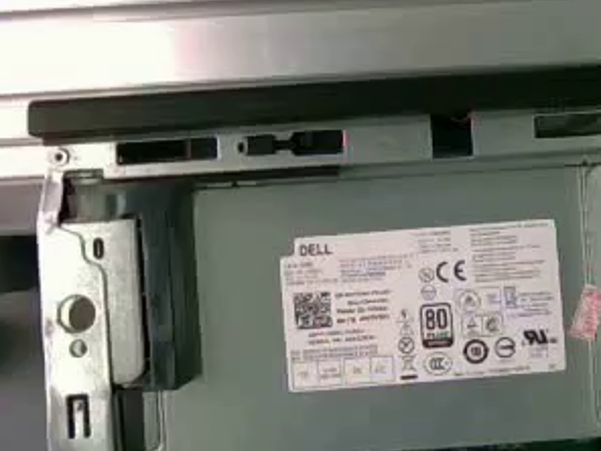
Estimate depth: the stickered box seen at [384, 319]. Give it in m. 0.222 m
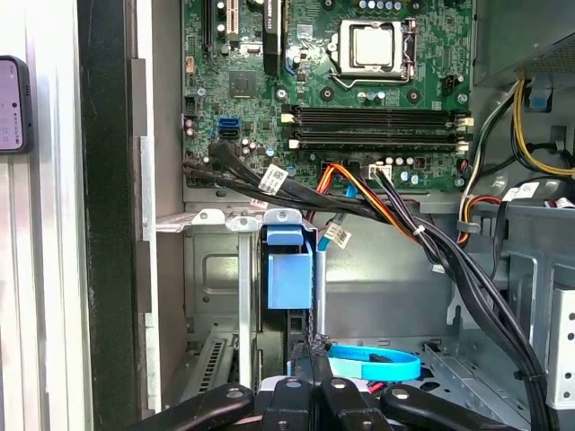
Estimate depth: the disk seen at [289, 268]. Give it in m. 0.167 m
